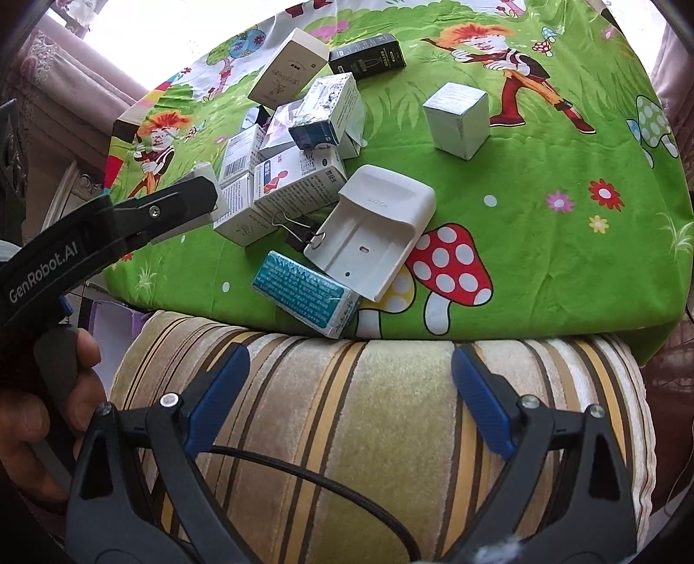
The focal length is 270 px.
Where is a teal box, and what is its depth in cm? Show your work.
Pixel: (305, 293)
Endpoints: (293, 316), (317, 272)
Span in the image = √((317 − 293)² + (316 − 272)²) = 50 px
True span ≈ 3.1 cm
Depth = focal length × true span / span in the image = 270 × 3.1 / 50 = 16.7 cm
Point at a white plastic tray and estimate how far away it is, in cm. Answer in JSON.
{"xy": [373, 234], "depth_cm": 18.5}
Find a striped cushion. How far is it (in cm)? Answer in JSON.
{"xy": [347, 434], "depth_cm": 10.4}
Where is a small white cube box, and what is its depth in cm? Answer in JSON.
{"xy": [454, 119], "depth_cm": 14.7}
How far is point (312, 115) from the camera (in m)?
0.16
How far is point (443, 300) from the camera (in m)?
0.16
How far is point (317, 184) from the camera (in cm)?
18.4
